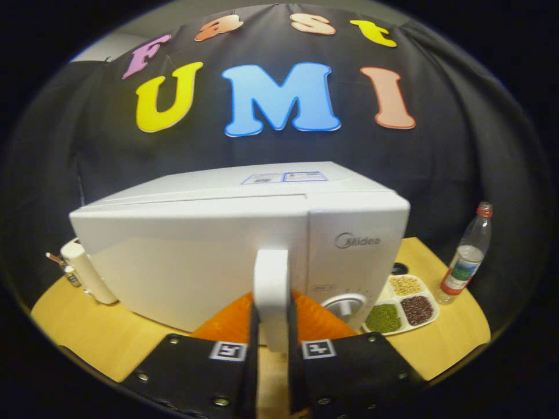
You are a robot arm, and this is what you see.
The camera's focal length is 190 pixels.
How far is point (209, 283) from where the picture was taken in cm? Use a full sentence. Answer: The camera sees point (209, 283) at a depth of 14 centimetres.
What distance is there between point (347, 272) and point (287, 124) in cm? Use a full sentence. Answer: Taking depth into account, point (347, 272) and point (287, 124) are 52 centimetres apart.
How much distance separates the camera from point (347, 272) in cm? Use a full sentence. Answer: From where the picture was taken, point (347, 272) is about 12 centimetres away.
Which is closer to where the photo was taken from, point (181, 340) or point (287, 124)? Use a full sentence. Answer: Of point (287, 124) and point (181, 340), the one nearer the lens is point (181, 340).
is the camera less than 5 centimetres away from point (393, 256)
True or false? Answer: False
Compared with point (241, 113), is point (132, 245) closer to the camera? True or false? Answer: True
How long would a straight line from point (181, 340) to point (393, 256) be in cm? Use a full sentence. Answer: The Euclidean distance from point (181, 340) to point (393, 256) measures 14 centimetres.
